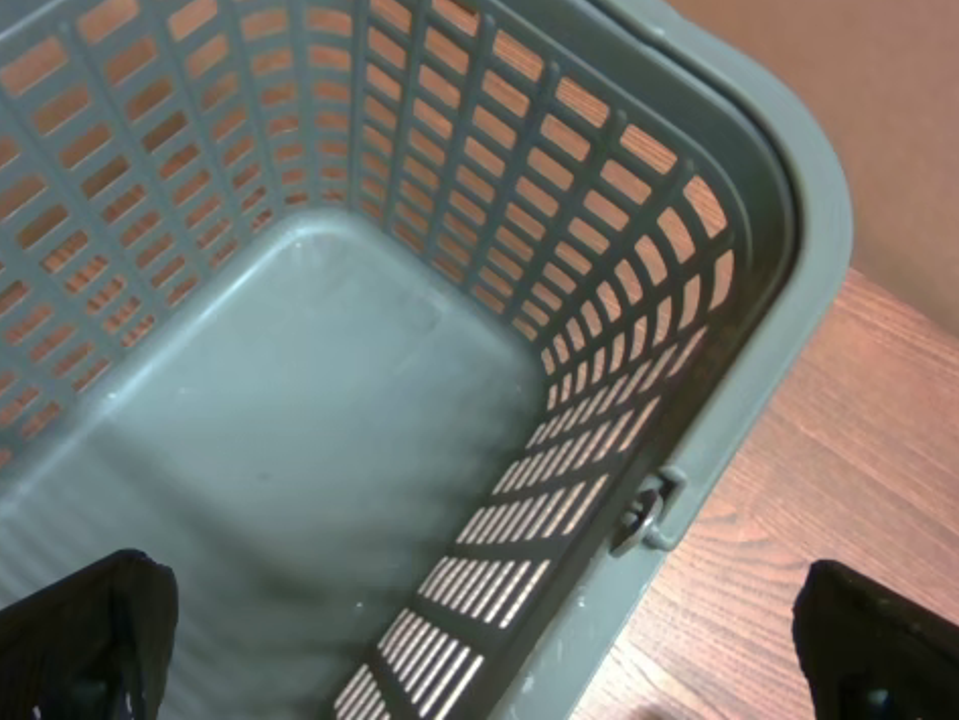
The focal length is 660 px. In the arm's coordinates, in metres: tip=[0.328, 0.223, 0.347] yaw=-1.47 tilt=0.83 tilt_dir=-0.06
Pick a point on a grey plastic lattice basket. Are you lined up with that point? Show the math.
Grey plastic lattice basket: at (335, 276)
Where the gripper would land if it went straight down: (380, 602)
Error right in the image: about -0.045 m
Error up in the image: about 0.215 m
Image right, in the arm's axes = (cos(yaw), sin(yaw)) = (cos(-1.47), sin(-1.47)) = (0.101, -0.995)
Image up, in the arm's axes = (-sin(yaw), cos(yaw)) = (0.995, 0.101)
Move = error right * image right + error up * image up = -0.045 * (0.101, -0.995) + 0.215 * (0.995, 0.101) = (0.209, 0.066) m
Goal = tip + move = (0.328, 0.223) + (0.209, 0.066) = (0.537, 0.289) m
Length of the move = sqrt(0.209^2 + 0.066^2) = 0.219 m
Lined up (within 0.02 m)? 0.219 >= 0.02, so no
